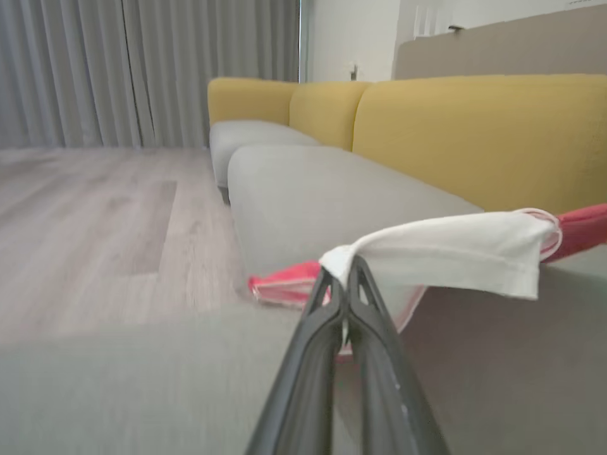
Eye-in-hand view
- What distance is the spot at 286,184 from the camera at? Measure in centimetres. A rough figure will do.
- around 79 cm
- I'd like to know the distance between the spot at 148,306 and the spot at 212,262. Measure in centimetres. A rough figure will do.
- around 28 cm
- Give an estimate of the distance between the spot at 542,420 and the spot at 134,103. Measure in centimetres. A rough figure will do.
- around 360 cm
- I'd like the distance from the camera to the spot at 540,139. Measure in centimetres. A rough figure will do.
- around 62 cm
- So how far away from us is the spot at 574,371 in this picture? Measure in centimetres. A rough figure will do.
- around 21 cm
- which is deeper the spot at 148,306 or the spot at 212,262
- the spot at 212,262
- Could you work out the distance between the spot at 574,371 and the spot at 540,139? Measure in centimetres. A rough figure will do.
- around 61 cm
